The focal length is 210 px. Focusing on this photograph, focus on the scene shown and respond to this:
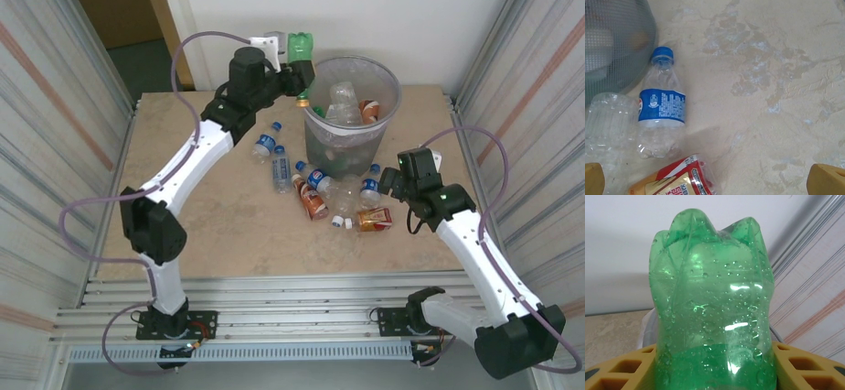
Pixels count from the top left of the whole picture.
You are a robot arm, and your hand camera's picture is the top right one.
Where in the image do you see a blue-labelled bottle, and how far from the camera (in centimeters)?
[662,113], 25.2 centimeters

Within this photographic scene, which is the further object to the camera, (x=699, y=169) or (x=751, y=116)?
(x=751, y=116)

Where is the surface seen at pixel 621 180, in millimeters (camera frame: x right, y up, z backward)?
(-114, -101, -241)

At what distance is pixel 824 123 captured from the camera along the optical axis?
0.943 feet

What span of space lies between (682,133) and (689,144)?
25 mm

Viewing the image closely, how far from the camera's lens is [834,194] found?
0.255 feet

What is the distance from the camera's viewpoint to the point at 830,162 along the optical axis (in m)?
0.273

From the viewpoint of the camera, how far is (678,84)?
0.283 m

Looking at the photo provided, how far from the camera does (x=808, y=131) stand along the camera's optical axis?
285 millimetres

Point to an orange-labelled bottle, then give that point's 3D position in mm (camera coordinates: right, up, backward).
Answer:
[669, 192], at (-49, -101, -215)

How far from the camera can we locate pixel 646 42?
0.920 feet

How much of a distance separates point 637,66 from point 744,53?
16.0cm

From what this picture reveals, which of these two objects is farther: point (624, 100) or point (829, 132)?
point (829, 132)

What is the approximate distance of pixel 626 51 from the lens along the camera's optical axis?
0.788ft

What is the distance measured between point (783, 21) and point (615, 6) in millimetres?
250

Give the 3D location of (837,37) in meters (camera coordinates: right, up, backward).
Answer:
(0.186, 0.091, -0.321)

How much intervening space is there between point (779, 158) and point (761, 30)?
0.196 m

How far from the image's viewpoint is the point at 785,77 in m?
0.308

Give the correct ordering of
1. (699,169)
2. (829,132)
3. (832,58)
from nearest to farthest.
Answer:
(699,169) → (829,132) → (832,58)

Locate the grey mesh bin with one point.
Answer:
(590, 32)
